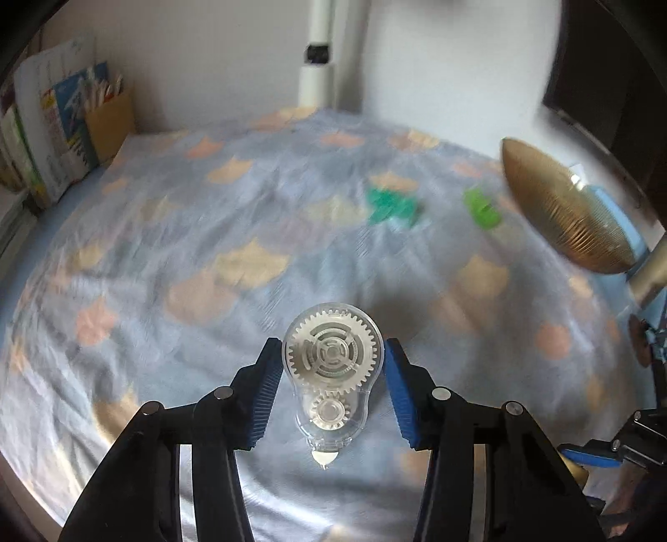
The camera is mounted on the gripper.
Has the surface at x=452, y=264 got more than 5 in of space between it and the camera? (yes/no)

yes

Tell me the distance from the camera to the patterned bedspread at x=175, y=250.

7.2 in

Which one is closer up, the surface at x=480, y=154 or the white pole at x=316, y=85?

the white pole at x=316, y=85

Depth of the surface at x=216, y=311 from the viewer?

6.1 in

Is the surface at x=241, y=84 further away from the camera than the surface at x=314, y=297? (yes/no)

yes

